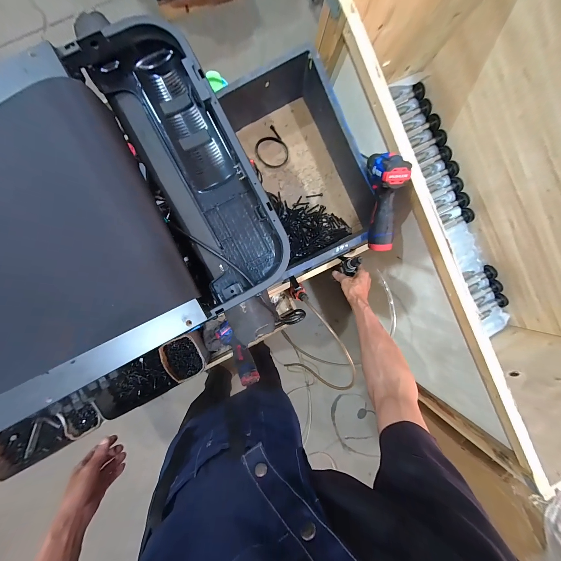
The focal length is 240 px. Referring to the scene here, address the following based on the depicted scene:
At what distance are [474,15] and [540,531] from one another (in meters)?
1.56

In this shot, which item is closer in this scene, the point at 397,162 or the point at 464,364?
the point at 397,162

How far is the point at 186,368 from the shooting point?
697 mm

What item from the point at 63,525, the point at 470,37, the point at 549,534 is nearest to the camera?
the point at 63,525

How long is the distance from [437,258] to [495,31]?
806mm

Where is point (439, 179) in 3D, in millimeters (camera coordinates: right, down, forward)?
(695, -440, 1040)

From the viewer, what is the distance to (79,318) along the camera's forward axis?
73.2 centimetres

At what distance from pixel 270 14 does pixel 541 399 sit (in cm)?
219.1

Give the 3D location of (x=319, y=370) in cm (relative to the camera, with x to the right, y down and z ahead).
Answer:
(22.3, 51.2, 135.7)

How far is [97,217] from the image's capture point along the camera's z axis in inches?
27.83

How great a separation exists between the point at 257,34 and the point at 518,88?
51.08 inches

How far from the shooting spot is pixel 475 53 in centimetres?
81.4

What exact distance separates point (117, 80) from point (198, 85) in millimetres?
165

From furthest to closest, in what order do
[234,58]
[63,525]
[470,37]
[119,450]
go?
[234,58] > [470,37] > [119,450] > [63,525]

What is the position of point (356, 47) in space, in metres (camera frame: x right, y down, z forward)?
(0.160, -0.494, 0.505)

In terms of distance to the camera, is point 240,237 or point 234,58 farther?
point 234,58

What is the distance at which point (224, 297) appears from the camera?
439 mm

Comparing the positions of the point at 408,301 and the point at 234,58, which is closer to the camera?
the point at 408,301

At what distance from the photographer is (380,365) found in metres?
0.43

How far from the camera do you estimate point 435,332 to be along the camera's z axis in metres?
0.73

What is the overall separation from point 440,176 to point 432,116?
0.815ft

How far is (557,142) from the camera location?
72.8 cm

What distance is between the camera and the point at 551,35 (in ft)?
2.13
